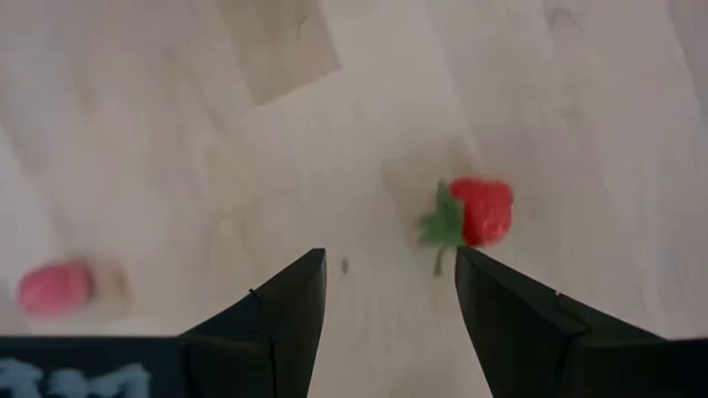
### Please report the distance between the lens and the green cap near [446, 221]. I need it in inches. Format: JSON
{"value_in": 6.8}

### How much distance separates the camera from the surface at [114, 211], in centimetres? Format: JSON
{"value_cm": 19.9}

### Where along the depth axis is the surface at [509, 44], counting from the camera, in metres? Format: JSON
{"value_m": 0.162}

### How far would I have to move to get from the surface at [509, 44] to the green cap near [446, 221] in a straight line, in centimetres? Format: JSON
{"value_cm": 8.6}

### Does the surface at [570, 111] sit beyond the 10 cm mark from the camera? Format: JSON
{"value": true}

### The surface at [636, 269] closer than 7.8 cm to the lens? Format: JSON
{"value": false}

